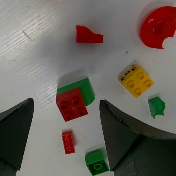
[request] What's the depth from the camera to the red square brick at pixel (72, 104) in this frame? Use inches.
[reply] Maybe 7.4 inches.
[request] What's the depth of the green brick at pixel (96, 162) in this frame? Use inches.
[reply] Maybe 10.0 inches.
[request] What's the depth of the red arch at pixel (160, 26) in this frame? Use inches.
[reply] Maybe 7.0 inches.
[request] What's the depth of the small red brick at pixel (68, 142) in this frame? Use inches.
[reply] Maybe 9.5 inches.
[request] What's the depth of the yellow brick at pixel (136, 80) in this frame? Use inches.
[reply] Maybe 7.8 inches.
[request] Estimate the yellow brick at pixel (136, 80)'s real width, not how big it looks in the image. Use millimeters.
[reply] Somewhere near 39 millimeters.
